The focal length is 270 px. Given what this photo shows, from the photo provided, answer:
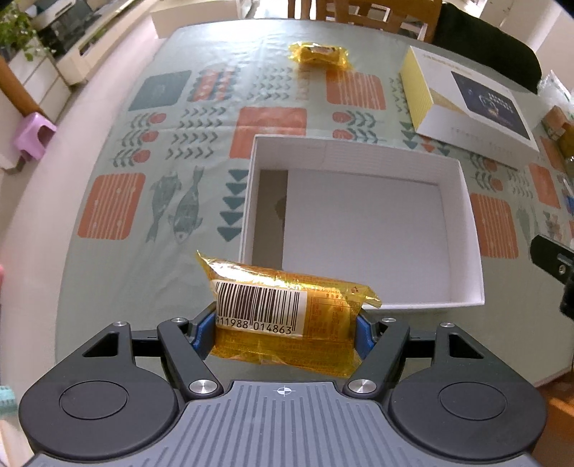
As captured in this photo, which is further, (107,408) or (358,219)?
(358,219)

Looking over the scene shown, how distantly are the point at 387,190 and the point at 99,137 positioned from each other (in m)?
1.64

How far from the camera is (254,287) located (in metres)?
0.12

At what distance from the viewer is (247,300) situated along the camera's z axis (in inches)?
4.64

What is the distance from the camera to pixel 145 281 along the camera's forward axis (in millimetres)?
294

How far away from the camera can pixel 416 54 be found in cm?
34.9

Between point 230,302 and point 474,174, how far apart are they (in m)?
0.43

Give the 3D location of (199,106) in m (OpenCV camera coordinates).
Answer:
(-0.141, -0.206, 0.382)

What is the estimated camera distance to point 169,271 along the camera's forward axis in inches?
11.75

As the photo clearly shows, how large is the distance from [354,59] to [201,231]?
0.43m

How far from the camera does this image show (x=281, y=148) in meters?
0.29

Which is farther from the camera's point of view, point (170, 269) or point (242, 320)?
point (170, 269)

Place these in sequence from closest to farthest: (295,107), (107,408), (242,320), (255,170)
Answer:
(107,408) < (242,320) < (255,170) < (295,107)

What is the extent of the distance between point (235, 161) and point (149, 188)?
128 millimetres

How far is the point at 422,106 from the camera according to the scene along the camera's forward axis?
0.34m

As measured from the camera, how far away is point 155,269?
298mm

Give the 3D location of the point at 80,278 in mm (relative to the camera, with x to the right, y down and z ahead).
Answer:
(-290, 64, 289)

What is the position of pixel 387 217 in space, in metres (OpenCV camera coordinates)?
(0.126, -0.020, 0.317)

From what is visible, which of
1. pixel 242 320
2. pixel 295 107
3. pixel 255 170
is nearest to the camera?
pixel 242 320

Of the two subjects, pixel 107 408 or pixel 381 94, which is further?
pixel 381 94

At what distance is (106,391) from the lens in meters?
0.05

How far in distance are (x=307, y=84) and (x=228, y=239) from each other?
0.972 feet

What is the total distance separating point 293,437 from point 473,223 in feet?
0.95
